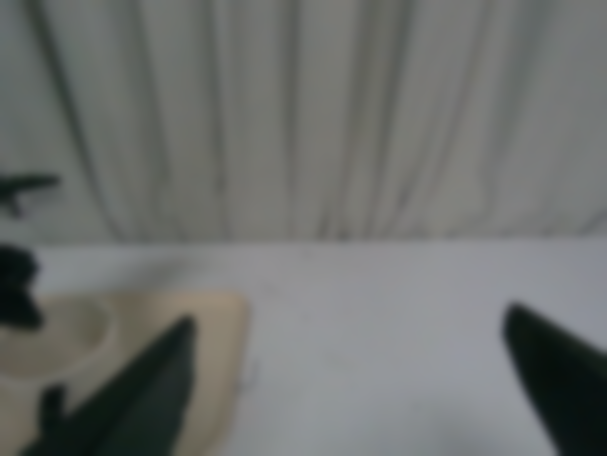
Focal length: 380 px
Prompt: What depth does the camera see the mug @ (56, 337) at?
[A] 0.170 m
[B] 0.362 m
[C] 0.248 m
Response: B

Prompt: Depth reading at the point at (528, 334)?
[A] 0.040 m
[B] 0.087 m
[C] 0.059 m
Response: B

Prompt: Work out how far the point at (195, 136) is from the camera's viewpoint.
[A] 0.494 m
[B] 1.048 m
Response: A

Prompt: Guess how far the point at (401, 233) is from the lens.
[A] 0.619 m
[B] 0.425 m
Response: A

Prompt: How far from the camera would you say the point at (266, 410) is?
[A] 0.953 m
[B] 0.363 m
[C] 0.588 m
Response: B

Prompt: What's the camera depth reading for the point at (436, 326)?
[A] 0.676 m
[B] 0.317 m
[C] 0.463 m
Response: C

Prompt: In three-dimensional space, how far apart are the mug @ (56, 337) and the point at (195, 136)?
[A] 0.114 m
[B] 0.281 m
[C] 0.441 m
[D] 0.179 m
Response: B

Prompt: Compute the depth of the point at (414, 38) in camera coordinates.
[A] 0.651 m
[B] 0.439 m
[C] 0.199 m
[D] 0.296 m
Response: B

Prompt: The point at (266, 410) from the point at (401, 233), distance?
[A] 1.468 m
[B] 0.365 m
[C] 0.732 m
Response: B

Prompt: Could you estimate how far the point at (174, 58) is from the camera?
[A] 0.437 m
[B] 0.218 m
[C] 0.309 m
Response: A

